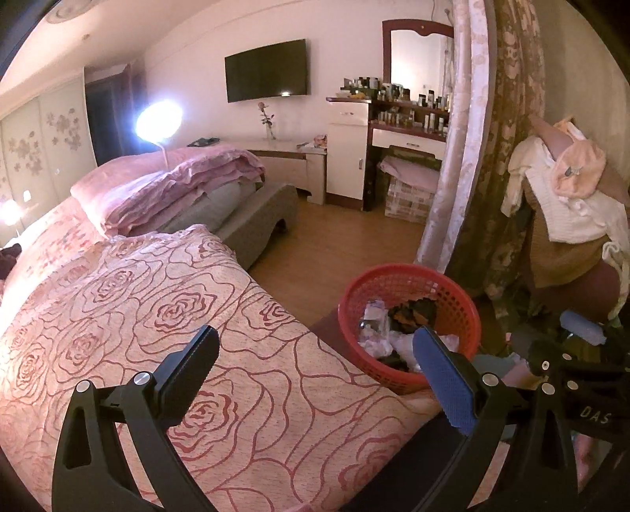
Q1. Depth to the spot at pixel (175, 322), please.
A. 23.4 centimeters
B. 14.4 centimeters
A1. A

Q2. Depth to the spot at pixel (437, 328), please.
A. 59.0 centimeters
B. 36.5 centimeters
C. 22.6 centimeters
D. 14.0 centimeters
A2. B

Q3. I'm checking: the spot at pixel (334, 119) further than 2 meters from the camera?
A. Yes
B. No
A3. B

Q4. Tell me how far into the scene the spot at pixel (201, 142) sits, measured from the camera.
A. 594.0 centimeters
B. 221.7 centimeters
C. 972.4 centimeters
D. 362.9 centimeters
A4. B

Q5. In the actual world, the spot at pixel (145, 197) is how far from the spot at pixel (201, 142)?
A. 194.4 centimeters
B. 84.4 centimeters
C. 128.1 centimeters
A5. A

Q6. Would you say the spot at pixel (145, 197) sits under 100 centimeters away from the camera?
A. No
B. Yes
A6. B

